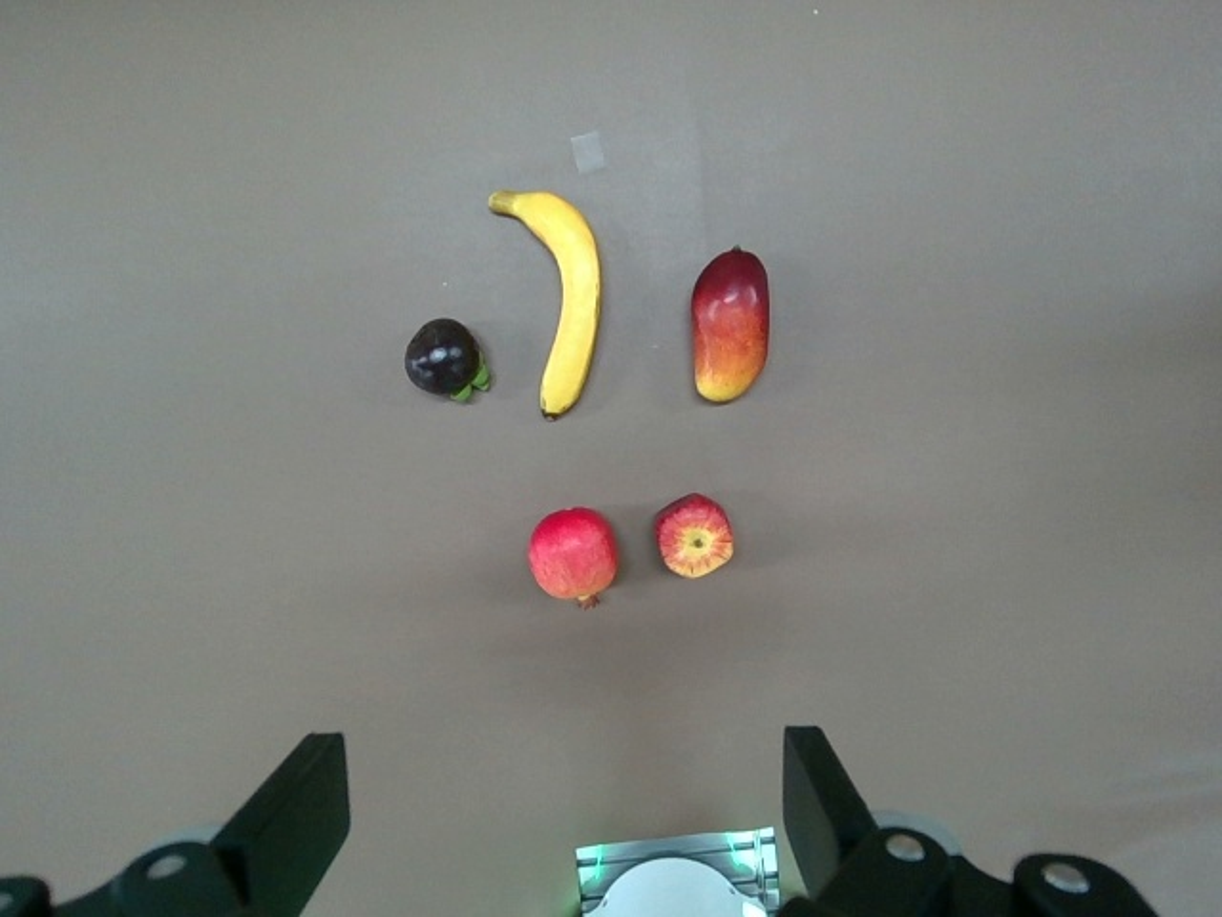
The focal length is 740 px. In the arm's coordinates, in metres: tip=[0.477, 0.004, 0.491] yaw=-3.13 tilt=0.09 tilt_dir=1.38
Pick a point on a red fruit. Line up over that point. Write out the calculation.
Red fruit: pixel (575, 558)
Where the gripper would land: (615, 439)
Error right in the image ≈ -0.033 m
Error up in the image ≈ -0.089 m
Image right, in the arm's axes = (cos(yaw), sin(yaw)) = (cos(-3.13), sin(-3.13)) = (-1.000, -0.012)
Image up, in the arm's axes = (-sin(yaw), cos(yaw)) = (0.012, -1.000)
Move = error right × image right + error up × image up = -0.033 × (-1.000, -0.012) + (-0.089) × (0.012, -1.000) = (0.032, 0.089) m
Goal = tip + move = (0.477, 0.004) + (0.032, 0.089) = (0.509, 0.093) m
Length of the move = √(0.032² + 0.089²) = 0.095 m
Lined up before moving (within 0.02 m)? 0.095 ≥ 0.02, so no
